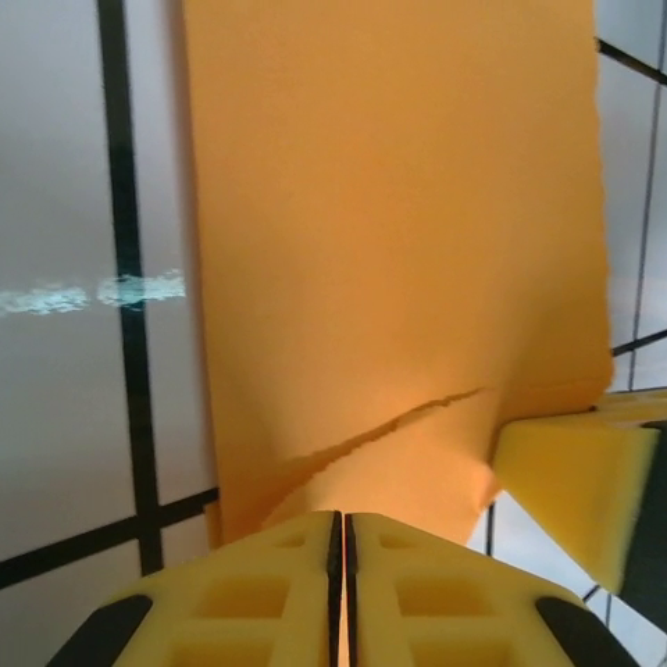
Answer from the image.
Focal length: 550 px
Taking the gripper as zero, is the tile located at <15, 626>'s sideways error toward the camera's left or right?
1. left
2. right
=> 1
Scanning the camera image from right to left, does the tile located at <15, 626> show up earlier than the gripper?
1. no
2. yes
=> 1
